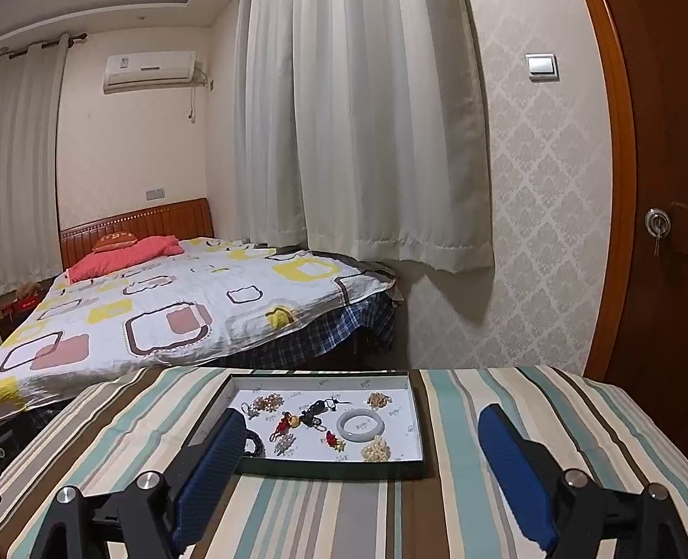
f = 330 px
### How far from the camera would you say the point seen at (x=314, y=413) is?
0.485 meters

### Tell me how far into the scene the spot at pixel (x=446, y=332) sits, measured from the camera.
1.059 meters

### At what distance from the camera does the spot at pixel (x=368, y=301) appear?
1.076 meters

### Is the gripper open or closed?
Open

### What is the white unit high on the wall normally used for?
Cooling or heating the room

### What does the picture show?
Two gripper fingers face a tray of small jewelry-like items on a striped cloth, with a bed, curtains and a door in the room behind.

